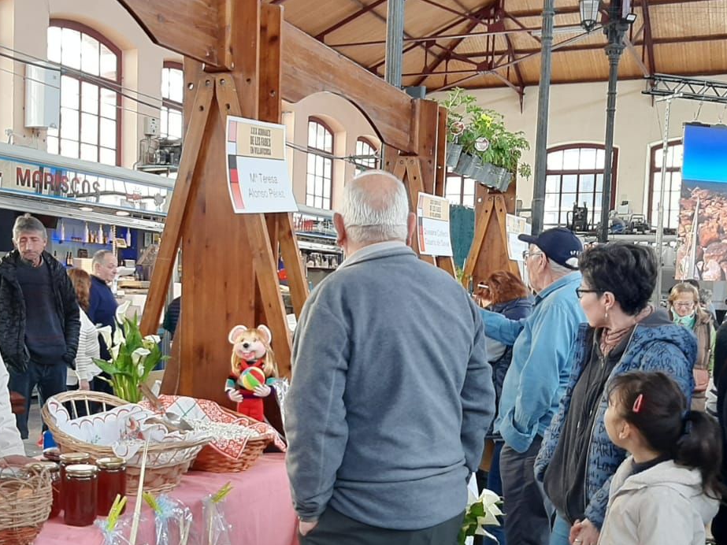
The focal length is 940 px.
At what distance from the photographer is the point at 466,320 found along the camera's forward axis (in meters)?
2.38

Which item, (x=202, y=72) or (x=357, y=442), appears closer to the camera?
(x=357, y=442)

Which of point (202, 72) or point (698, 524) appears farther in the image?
point (202, 72)

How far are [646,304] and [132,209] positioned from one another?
9.12 metres

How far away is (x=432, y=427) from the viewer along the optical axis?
2.23 metres

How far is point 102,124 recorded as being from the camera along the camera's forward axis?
14296mm

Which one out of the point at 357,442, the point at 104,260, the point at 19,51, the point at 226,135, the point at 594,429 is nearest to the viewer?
the point at 357,442

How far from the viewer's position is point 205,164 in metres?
3.47

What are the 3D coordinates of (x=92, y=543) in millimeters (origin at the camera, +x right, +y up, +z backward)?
(-648, -648, -2170)

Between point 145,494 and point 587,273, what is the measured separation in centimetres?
139

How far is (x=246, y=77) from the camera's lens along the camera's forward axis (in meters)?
3.44

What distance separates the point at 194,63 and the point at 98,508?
1.80 meters

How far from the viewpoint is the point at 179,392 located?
3483 millimetres

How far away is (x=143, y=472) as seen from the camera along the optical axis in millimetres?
2361

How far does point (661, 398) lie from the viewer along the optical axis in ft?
7.92

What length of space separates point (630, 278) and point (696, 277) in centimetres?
1358

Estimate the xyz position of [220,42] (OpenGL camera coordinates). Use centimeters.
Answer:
(-51, 82, -340)

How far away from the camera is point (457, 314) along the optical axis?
7.63 feet

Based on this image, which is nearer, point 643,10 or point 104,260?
point 104,260

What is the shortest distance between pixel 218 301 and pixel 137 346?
0.52m

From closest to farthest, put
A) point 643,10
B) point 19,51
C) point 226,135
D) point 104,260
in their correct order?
point 226,135
point 104,260
point 19,51
point 643,10

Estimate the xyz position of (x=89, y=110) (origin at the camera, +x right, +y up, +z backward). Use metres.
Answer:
(-4.09, 2.41, -13.98)

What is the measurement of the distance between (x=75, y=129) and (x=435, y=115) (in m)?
9.56
